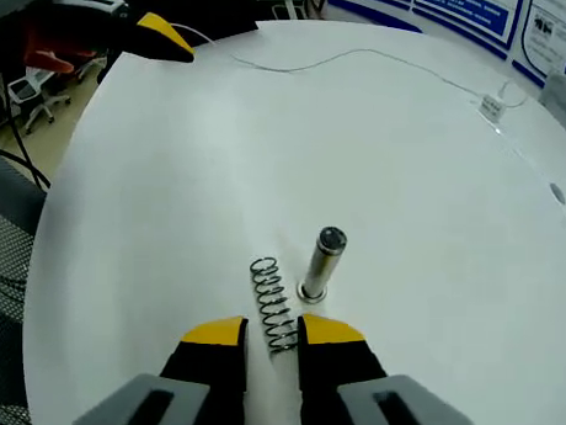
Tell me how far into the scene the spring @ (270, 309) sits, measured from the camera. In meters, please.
About 0.13 m

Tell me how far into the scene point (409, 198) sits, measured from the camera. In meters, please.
About 0.19 m

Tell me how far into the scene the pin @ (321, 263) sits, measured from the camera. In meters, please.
About 0.10 m

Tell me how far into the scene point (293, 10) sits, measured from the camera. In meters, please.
About 1.56 m

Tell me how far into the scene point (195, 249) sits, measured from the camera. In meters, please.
About 0.15 m

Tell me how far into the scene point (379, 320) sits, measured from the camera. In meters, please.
About 0.13 m

